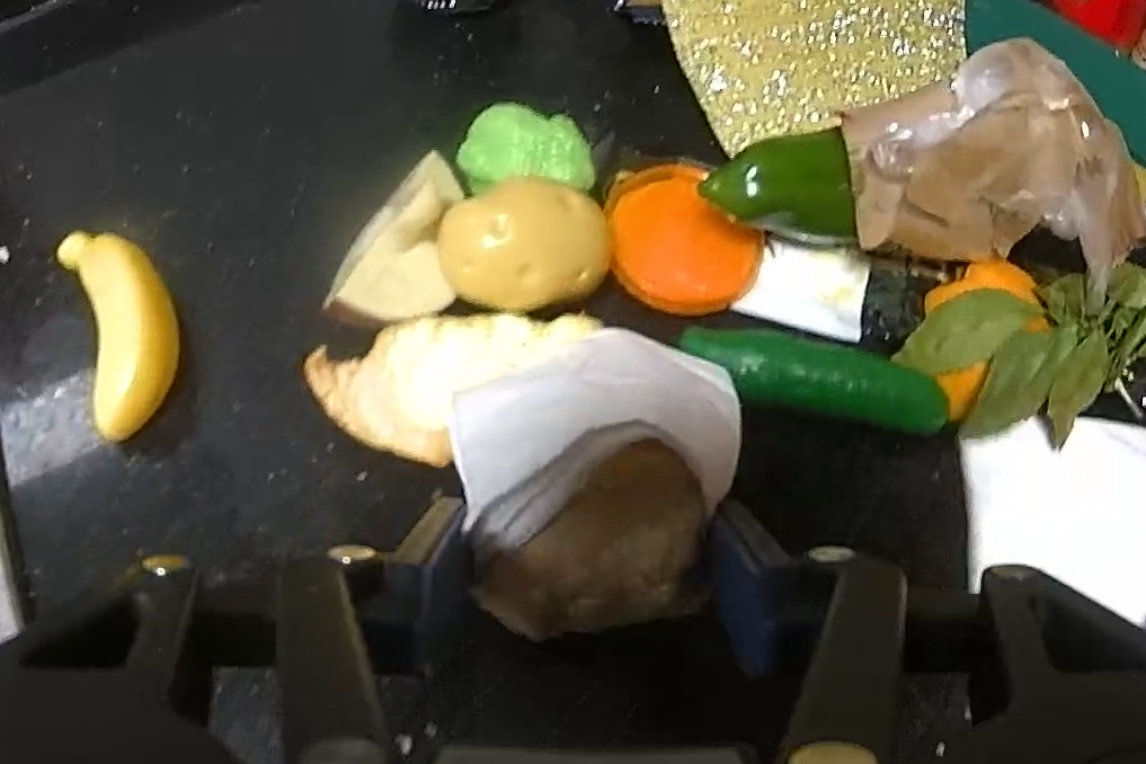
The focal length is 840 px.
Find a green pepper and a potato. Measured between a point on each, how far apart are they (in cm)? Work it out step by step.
Green pepper: at (791, 185), depth ≈ 21.6 cm
Potato: at (522, 247), depth ≈ 20.2 cm
Offset in the image plane ≈ 7.2 cm
Depth offset = 21.6 − 20.2 = 1.4 cm
Total distance = √(offset in the image plane² + depth offset²) = √(7.2² + 1.4²) = 7.3 cm
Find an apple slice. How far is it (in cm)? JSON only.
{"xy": [391, 277], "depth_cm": 20.6}
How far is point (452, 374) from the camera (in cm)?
19.7
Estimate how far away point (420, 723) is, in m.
0.166
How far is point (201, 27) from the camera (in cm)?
29.3
